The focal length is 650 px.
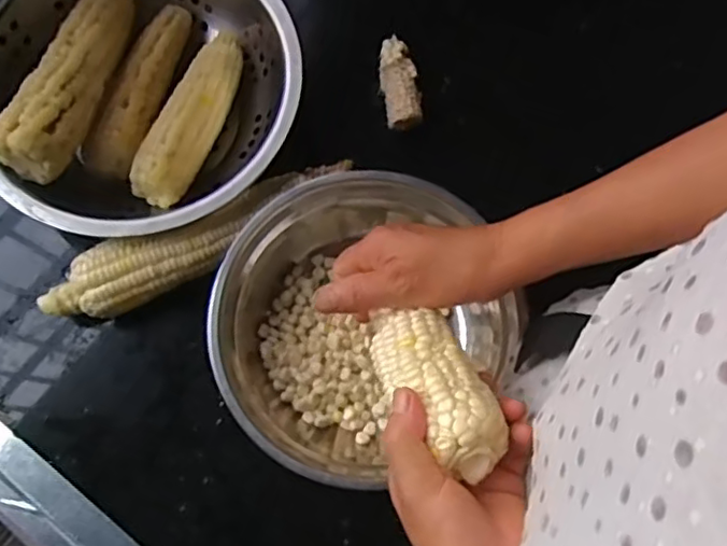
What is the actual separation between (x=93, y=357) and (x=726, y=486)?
1.575 feet

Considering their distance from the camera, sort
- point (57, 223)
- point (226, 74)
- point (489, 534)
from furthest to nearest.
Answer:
1. point (226, 74)
2. point (57, 223)
3. point (489, 534)

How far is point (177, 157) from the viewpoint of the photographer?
52.4cm

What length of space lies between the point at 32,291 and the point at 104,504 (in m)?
0.18

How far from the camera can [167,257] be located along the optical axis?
1.640 ft

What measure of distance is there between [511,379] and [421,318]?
88 mm

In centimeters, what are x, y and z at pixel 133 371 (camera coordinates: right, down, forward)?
(-18.6, 7.9, 52.8)

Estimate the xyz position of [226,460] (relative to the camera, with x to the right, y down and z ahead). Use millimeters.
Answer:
(-106, 145, 509)

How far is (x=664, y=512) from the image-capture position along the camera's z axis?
0.601 feet

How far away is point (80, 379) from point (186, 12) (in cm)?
33.4

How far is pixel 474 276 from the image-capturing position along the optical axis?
0.39m

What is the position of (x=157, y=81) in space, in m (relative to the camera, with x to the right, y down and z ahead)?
(-0.179, -0.166, 0.561)

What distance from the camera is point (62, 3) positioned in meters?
0.56

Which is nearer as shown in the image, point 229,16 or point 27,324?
point 27,324

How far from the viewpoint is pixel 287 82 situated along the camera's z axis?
524 millimetres

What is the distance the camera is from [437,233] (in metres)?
0.40

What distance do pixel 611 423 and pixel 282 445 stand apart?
278 mm

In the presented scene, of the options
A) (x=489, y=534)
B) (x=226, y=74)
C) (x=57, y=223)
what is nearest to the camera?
(x=489, y=534)

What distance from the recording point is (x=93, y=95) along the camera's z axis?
1.718 feet

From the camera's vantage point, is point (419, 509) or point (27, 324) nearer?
point (419, 509)

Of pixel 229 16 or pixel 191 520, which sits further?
pixel 229 16

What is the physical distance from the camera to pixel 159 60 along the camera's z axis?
563 mm

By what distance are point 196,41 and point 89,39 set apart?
0.10 meters
